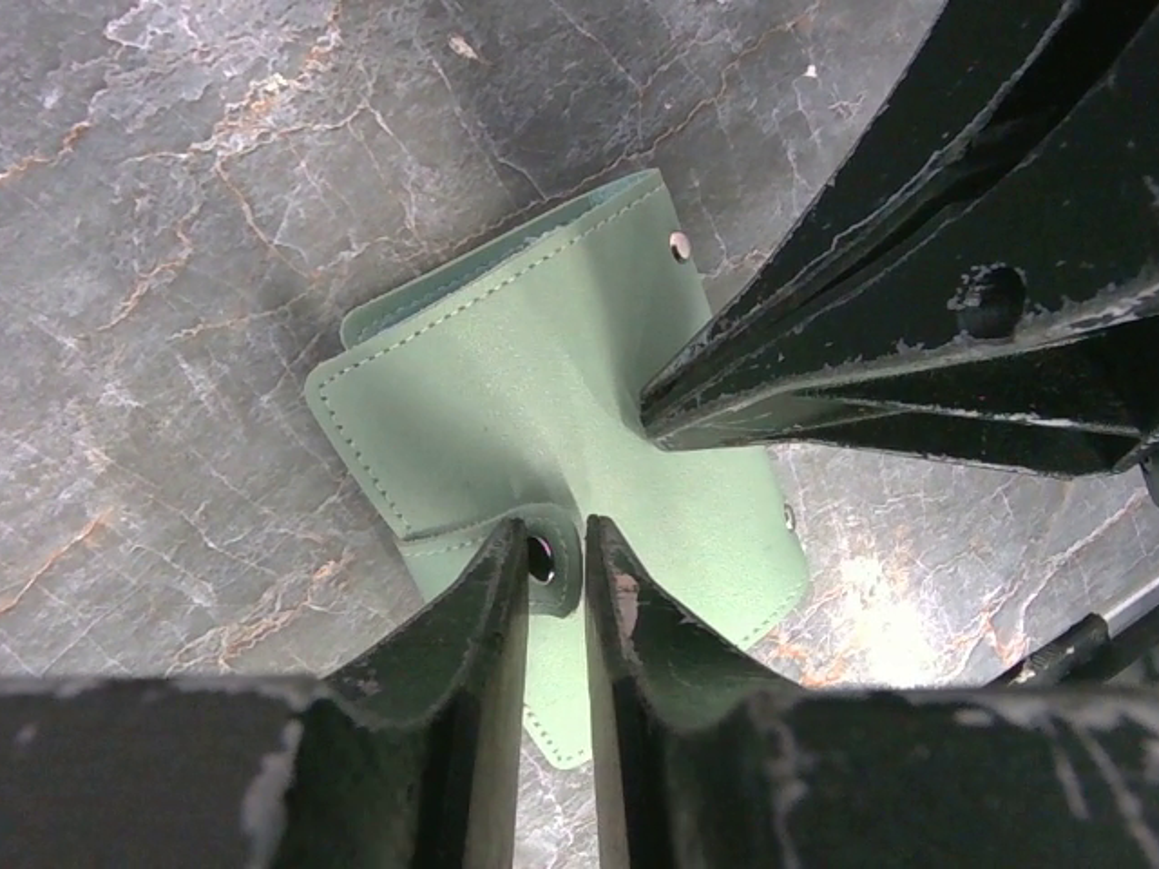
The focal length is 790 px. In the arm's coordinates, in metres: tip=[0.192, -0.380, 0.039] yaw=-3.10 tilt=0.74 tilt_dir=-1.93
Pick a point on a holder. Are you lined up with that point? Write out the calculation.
Holder: at (509, 399)
Where the gripper would land if it went straight down: (553, 534)
Offset right in the image ≈ -0.008 m
Offset up in the image ≈ 0.025 m
Image right, in the arm's axes = (cos(yaw), sin(yaw)) = (cos(-3.10), sin(-3.10)) = (-0.999, -0.042)
Image up, in the arm's axes = (-sin(yaw), cos(yaw)) = (0.042, -0.999)
Move = offset right × image right + offset up × image up = -0.008 × (-0.999, -0.042) + 0.025 × (0.042, -0.999) = (0.009, -0.025) m
New position = tip + move = (0.192, -0.380) + (0.009, -0.025) = (0.201, -0.405) m
Distance to move = √(0.009² + (-0.025)²) = 0.027 m
Lined up (within 0.02 m)? 0.027 ≥ 0.02, so no
